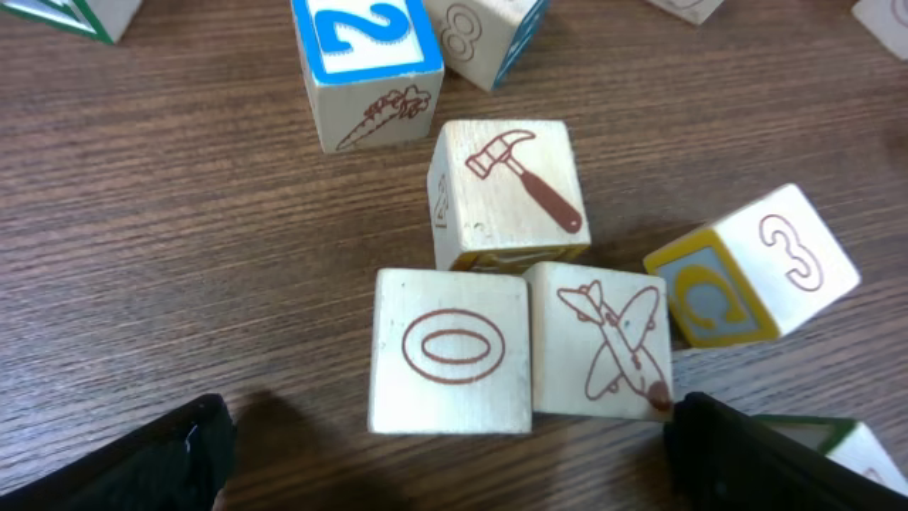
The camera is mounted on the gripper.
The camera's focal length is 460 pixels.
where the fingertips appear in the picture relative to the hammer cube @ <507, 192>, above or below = below
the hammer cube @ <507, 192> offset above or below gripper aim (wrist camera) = 40mm up
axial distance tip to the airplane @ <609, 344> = 8mm
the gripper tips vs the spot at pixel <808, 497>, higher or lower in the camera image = higher
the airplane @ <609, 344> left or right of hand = right
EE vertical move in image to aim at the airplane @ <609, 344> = up
